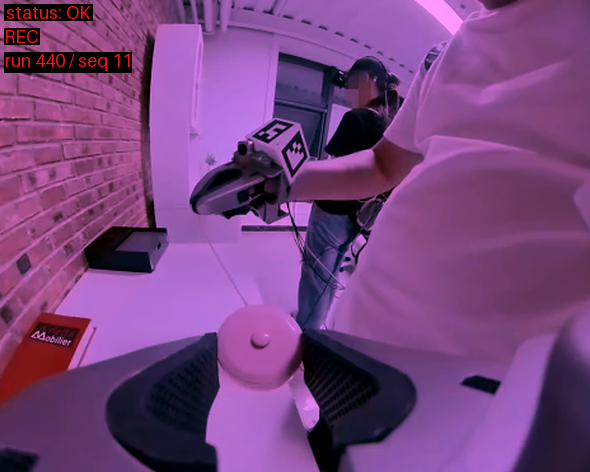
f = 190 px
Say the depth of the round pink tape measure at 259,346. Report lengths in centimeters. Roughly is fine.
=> 9 cm from the camera.
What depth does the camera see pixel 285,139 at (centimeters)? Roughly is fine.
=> About 25 cm from the camera.
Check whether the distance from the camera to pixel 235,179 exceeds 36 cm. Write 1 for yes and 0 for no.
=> 0
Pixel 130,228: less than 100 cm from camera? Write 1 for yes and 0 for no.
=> 1
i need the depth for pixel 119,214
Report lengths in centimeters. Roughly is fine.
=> 68 cm from the camera.
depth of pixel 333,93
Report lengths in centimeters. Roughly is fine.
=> The camera is 259 cm from pixel 333,93.
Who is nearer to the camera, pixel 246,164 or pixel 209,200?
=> Should be pixel 209,200.
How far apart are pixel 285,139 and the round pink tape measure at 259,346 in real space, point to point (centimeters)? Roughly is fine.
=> Best guess: 25 cm.
